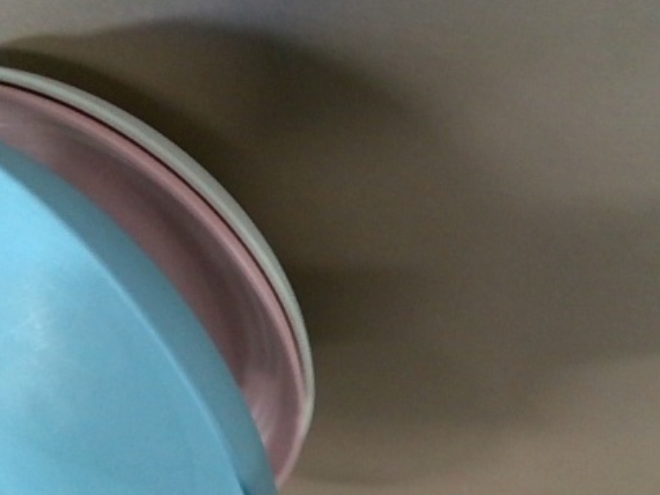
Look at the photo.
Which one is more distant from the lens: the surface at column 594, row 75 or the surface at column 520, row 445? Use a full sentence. Of the surface at column 594, row 75 and the surface at column 520, row 445, the camera is farther from the surface at column 520, row 445.
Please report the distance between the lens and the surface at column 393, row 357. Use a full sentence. Measured from the camera, the surface at column 393, row 357 is 0.225 meters away.
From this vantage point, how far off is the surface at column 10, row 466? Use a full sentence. Looking through the camera, the surface at column 10, row 466 is about 0.216 meters away.
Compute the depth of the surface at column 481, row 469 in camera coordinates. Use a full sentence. Measured from the camera, the surface at column 481, row 469 is 0.245 meters away.
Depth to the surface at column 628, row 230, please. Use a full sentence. The surface at column 628, row 230 sits 0.174 meters from the camera.
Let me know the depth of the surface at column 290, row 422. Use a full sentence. From where the picture was taken, the surface at column 290, row 422 is about 0.205 meters away.
